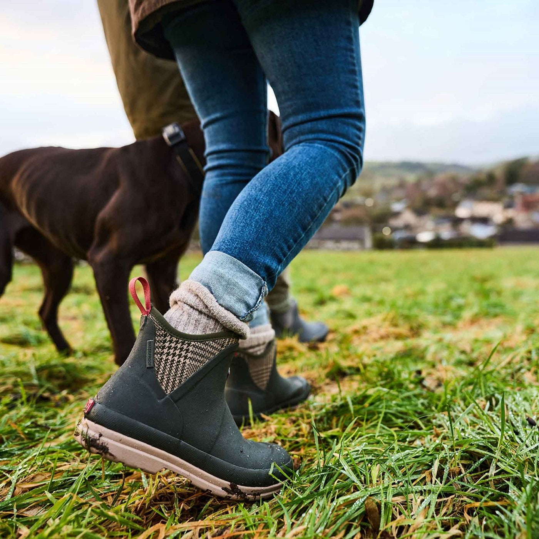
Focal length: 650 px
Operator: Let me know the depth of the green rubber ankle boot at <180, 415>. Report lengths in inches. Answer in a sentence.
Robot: Seen from the camera, the green rubber ankle boot at <180, 415> lies at a depth of 34.1 inches.
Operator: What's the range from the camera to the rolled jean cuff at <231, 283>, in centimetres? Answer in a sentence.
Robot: Along the camera's viewing axis, the rolled jean cuff at <231, 283> is 86.8 centimetres out.
